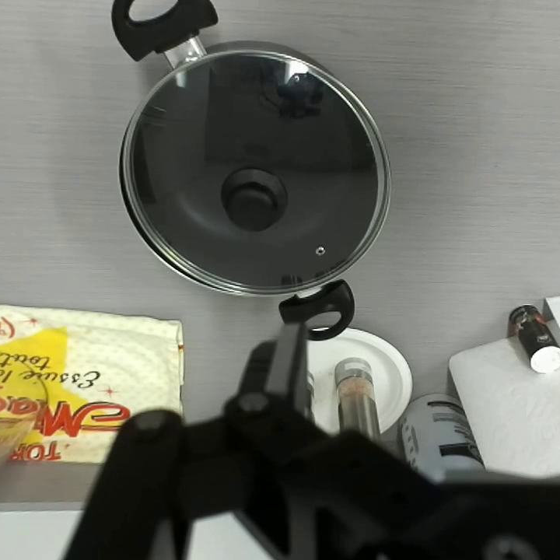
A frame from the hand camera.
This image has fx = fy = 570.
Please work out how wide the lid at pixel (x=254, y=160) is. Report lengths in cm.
That'd be about 24.0 centimetres.
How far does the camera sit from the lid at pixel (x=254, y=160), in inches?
Roughly 20.9 inches.
